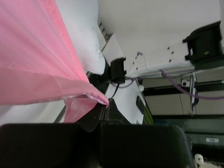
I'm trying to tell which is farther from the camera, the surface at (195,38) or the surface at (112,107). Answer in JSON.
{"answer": "surface at (195,38)"}

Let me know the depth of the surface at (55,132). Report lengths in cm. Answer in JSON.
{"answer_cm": 3.2}

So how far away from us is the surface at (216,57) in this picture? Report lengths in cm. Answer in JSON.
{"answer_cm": 30.3}

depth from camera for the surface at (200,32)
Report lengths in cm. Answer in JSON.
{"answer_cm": 33.5}

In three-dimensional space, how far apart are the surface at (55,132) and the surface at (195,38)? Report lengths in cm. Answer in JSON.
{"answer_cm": 39.5}

